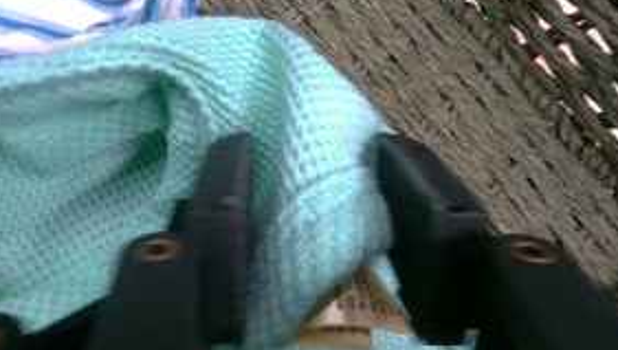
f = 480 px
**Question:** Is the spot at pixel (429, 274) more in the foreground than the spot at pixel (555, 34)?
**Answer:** yes

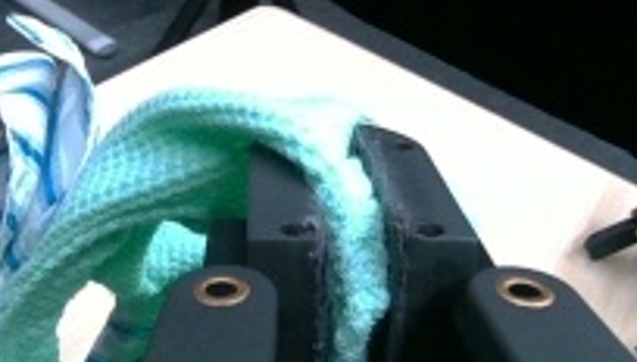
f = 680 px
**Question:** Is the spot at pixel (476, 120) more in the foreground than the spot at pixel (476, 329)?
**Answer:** no

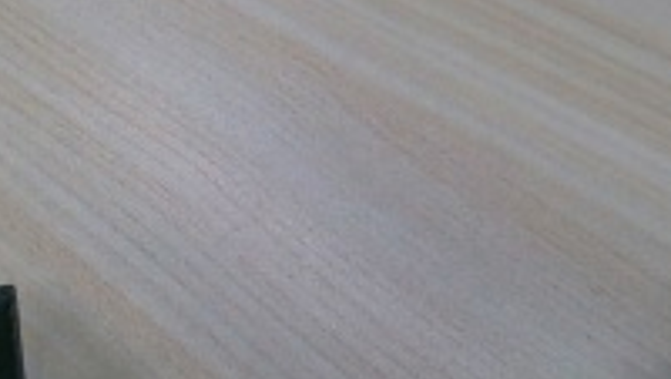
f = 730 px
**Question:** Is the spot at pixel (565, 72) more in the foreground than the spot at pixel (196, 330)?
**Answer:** no

